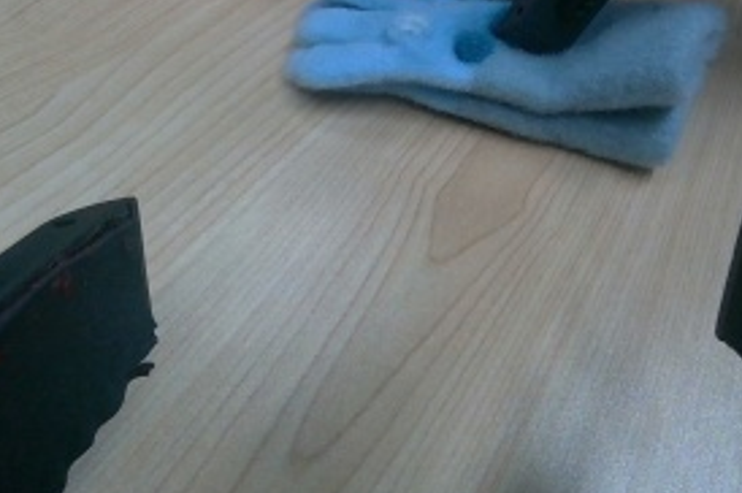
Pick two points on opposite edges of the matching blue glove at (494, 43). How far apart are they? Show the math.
Physical size ~ 13.3 cm
Edges: (319, 2), (696, 91)
Apparent size = sqrt((696 - 319)**2 + (91 - 2)**2) = 387 px
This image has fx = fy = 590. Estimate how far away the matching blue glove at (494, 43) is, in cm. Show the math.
Depth = focal length * physical size / apparent size = 590 * 13.3 / 387 = 20.3 cm
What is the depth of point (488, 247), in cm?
15.6
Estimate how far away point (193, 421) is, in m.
0.119
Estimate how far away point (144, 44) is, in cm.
20.6
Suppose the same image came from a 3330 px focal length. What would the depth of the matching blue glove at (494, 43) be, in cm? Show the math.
Depth = focal length * physical size / apparent size = 3330 * 13.3 / 387 = 114.4 cm
